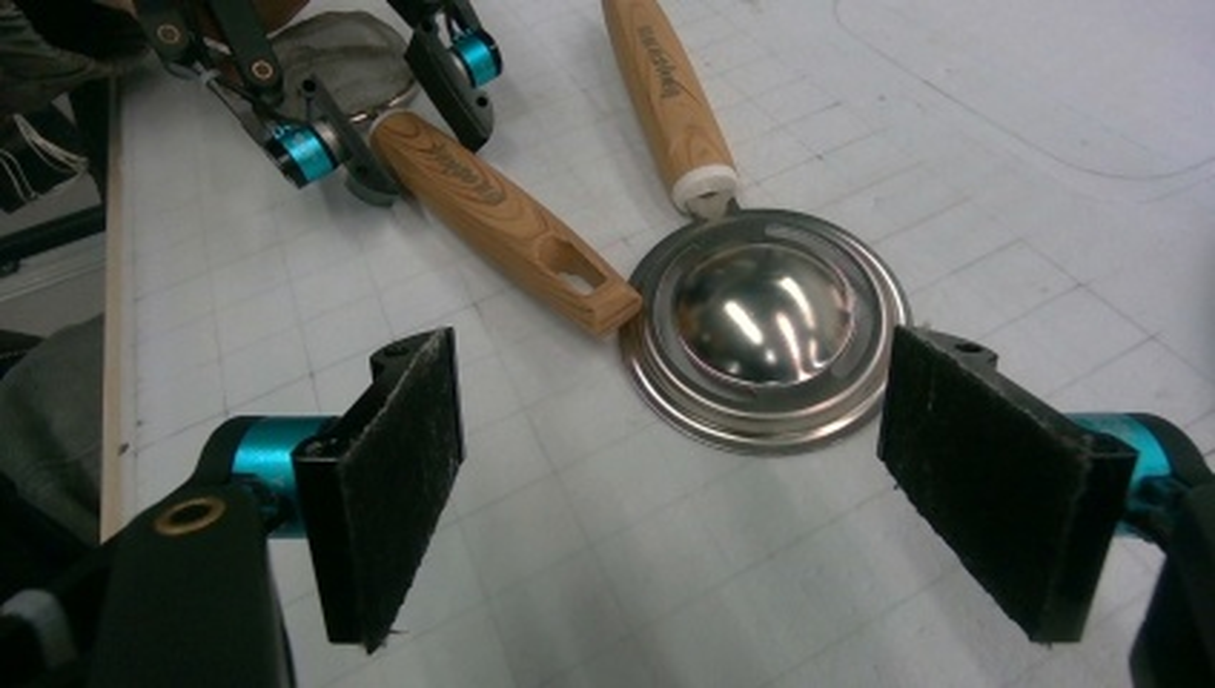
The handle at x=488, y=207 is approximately 2 cm in width.
